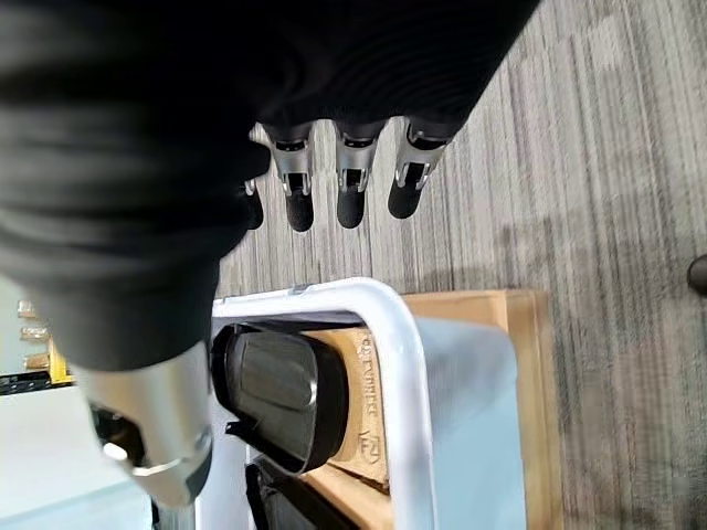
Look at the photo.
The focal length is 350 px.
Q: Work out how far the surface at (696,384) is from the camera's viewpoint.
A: 17.4in.
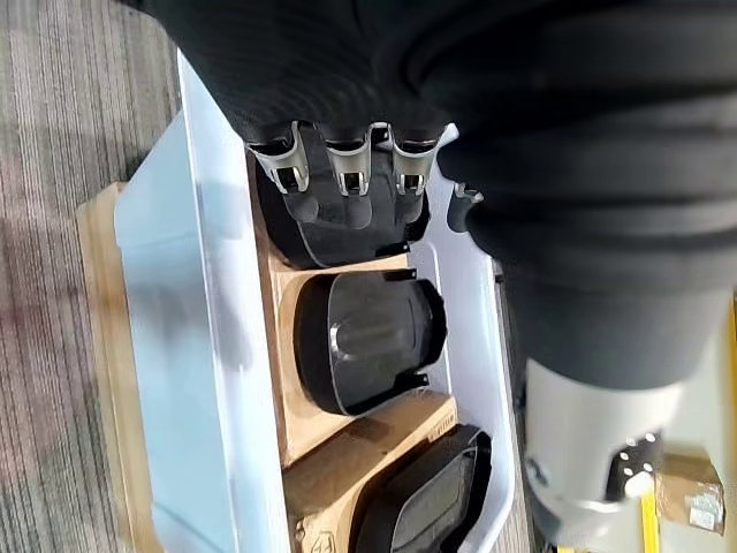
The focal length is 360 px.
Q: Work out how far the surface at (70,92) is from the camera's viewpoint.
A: 20.3in.
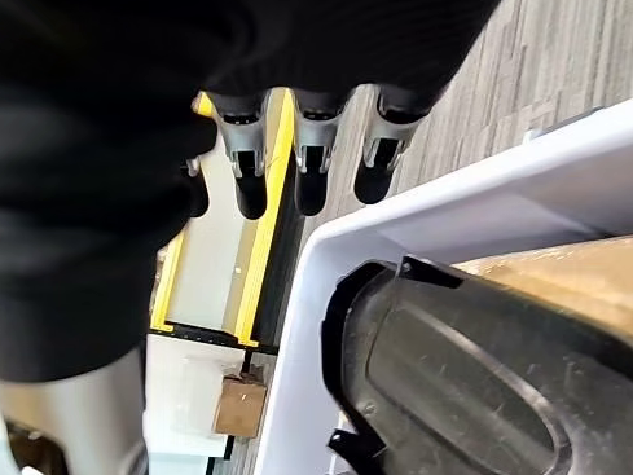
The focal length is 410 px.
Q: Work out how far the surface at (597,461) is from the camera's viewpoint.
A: 5.7in.
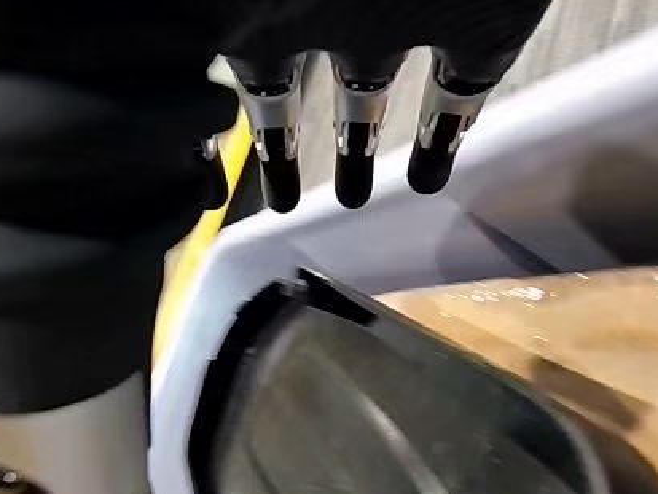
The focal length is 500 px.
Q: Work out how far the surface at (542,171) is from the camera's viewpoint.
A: 6.5in.
